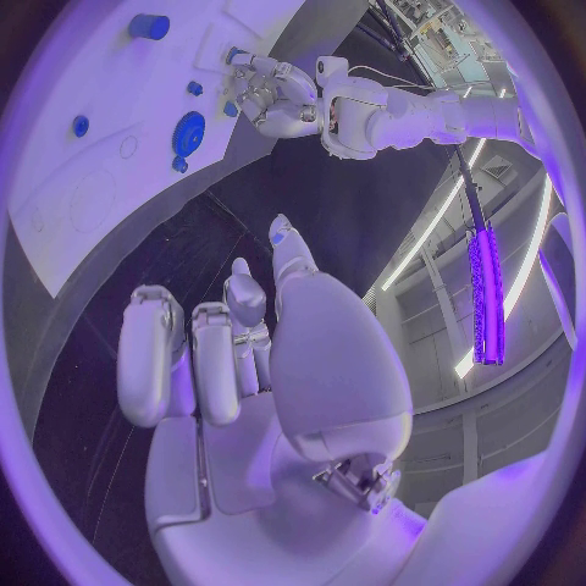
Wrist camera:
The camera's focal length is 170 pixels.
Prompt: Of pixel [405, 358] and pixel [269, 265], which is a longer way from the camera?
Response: I'd go with pixel [405, 358].

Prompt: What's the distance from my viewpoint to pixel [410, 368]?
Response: That's 2.19 metres.

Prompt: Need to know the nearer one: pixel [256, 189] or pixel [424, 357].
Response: Pixel [256, 189] is nearer the lens.

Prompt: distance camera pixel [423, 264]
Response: I'd say 2.35 metres.

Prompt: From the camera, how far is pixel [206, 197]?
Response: Its depth is about 0.89 metres.

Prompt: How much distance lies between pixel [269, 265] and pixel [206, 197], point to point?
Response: It's about 0.54 metres.

